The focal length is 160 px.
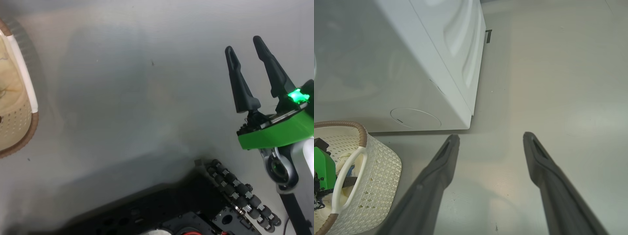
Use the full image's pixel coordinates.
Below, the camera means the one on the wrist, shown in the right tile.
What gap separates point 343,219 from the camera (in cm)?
27.5

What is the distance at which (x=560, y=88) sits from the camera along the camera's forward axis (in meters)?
0.400

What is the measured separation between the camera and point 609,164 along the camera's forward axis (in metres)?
0.280

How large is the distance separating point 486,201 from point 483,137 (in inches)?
5.57

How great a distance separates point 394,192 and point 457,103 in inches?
10.24

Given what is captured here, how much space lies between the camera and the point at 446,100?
296mm

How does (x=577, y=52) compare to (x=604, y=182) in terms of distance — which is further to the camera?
(x=577, y=52)

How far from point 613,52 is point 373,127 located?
27.75 inches

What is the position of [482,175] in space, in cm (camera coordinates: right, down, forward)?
(2.6, 12.8, 35.1)

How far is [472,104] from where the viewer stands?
0.408 meters

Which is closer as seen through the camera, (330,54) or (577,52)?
(330,54)

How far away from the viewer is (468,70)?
0.398 metres

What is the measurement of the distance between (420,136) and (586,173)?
0.406m

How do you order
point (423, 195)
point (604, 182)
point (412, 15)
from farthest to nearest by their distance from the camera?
1. point (604, 182)
2. point (412, 15)
3. point (423, 195)

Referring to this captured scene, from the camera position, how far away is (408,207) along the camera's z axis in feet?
0.204

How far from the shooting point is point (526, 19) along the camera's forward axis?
23.13 inches

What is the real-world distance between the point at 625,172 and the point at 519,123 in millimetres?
228

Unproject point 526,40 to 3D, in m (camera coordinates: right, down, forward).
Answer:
(0.189, -0.266, 0.532)

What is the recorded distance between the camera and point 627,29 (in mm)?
429

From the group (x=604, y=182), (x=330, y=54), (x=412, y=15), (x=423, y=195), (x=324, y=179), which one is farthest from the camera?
(x=324, y=179)

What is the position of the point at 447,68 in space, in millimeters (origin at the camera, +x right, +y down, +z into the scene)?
(-41, -86, 292)

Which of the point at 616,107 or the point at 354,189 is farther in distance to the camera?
the point at 616,107

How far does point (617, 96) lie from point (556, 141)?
19.6 centimetres
